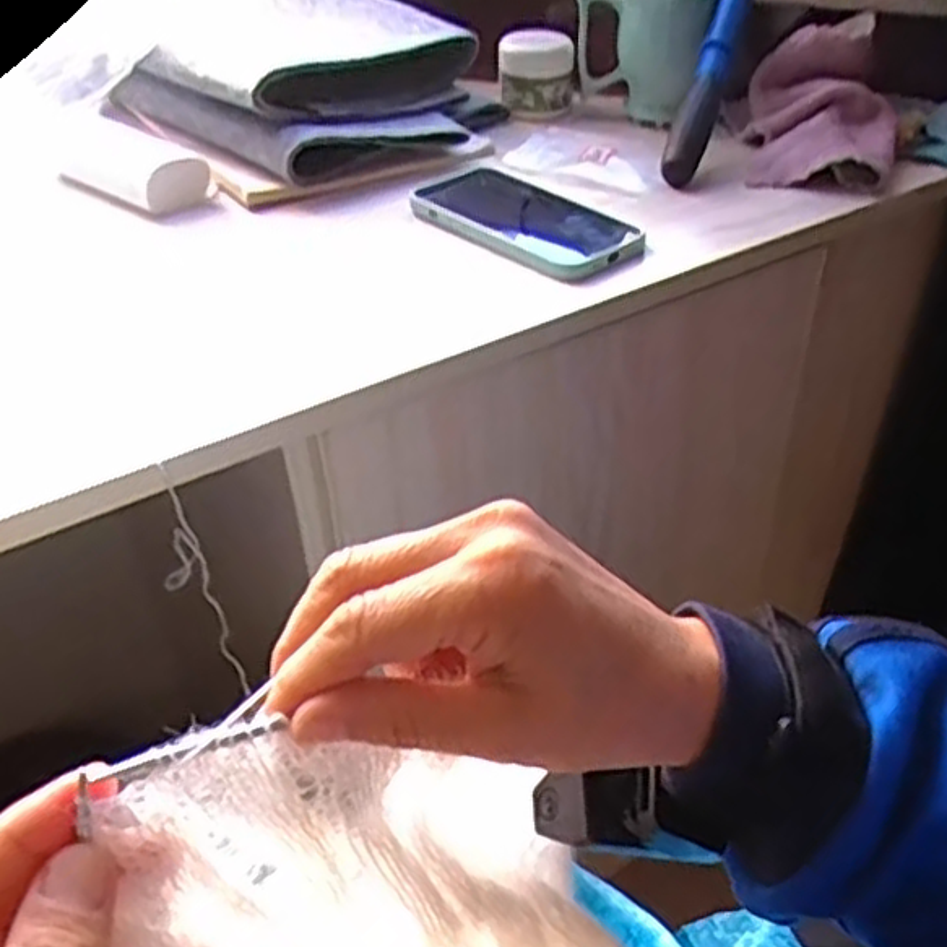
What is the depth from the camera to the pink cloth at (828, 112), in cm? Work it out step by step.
Edges: (858, 13), (858, 189)
True size across the view ≈ 13.4 cm
Size in pixels = 189 − 13 = 176 px
Focal length ≈ 980 px
Depth = focal length × true size / size in pixels = 980 × 13.4 / 176 = 74.6 cm
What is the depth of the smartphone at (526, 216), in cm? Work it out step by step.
Edges: (428, 184), (619, 264)
True size across the view ≈ 13.9 cm
Size in pixels = √((619 − 428)² + (264 − 184)²) = 207 px
Depth = focal length × true size / size in pixels = 980 × 13.9 / 207 = 65.8 cm
